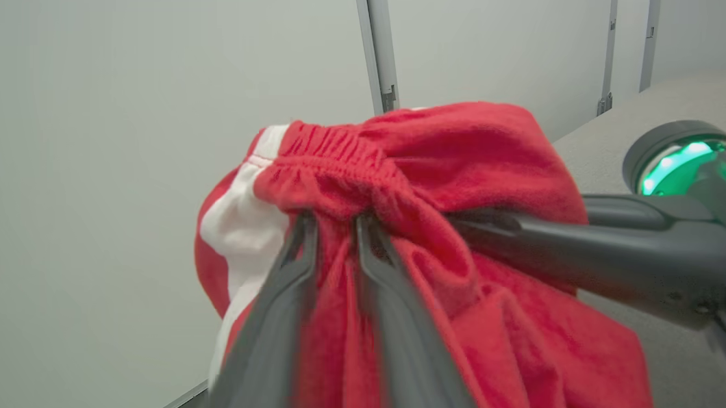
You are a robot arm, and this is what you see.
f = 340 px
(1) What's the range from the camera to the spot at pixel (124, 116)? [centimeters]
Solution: I'd estimate 46.1 cm.
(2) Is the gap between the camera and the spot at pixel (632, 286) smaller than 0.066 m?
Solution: No.
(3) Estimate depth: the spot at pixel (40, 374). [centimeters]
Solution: Estimated at 48.0 cm.
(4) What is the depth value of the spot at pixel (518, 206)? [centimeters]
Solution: About 10.0 cm from the camera.
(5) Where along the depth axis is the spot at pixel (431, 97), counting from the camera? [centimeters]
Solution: That's 81.5 cm.
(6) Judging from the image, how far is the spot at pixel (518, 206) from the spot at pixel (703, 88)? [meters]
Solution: Around 1.046 m.
